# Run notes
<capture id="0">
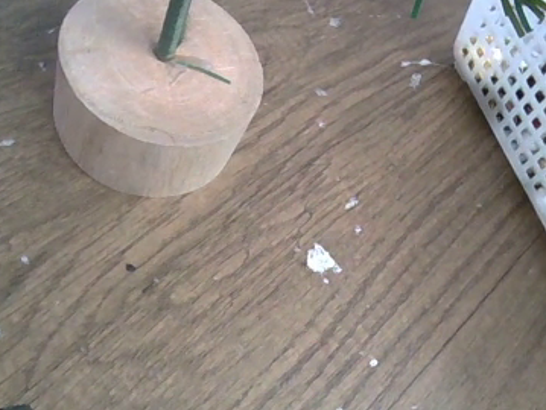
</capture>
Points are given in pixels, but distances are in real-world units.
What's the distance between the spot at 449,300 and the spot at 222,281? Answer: 0.132m
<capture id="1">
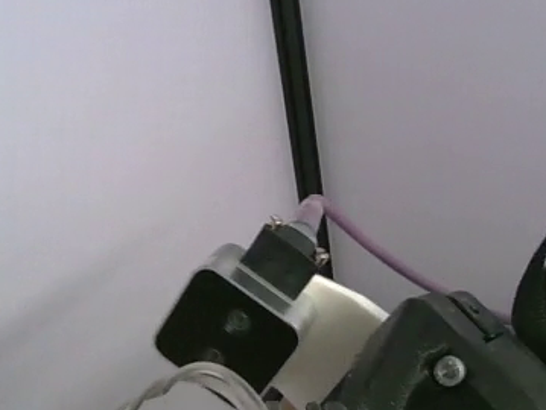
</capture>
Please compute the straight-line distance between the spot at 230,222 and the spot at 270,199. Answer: 0.094m
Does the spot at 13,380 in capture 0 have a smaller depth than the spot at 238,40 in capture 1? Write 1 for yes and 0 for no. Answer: 1
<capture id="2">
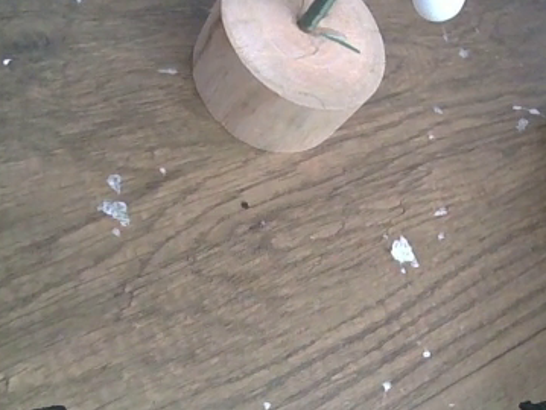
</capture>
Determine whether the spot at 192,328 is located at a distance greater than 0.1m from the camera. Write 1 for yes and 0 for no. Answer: 1
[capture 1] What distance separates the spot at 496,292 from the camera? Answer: 0.841m
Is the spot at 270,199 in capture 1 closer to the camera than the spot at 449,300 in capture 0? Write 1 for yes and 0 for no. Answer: 0
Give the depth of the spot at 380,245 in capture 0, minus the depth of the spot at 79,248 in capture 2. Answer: 0.062m
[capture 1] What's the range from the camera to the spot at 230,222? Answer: 0.775m
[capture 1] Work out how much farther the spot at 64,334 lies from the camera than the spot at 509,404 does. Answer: 0.435m
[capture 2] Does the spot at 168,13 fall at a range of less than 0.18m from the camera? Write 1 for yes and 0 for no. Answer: 0
